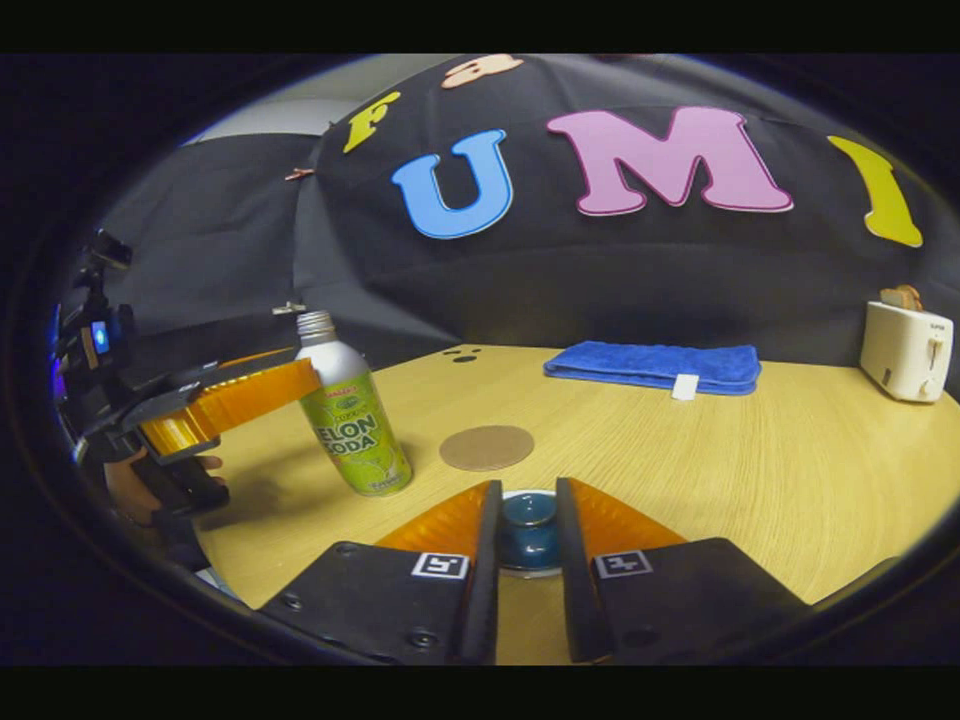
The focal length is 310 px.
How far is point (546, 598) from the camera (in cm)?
12.8
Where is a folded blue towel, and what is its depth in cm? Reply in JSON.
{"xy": [653, 365], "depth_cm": 43.6}
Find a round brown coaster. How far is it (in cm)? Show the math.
Location: (486, 447)
Edge pixels: (440, 452), (534, 444)
Size in pixels = √((534 - 440)² + (452 - 444)²) = 94 px
Physical size ≈ 10.1 cm
Depth = focal length × physical size / size in pixels = 310 × 10.1 / 94 = 33.3 cm
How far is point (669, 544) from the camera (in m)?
0.076
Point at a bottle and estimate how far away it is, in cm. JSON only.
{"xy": [354, 419], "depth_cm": 19.2}
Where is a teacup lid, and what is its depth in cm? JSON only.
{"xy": [528, 516], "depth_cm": 11.6}
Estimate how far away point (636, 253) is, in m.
0.435
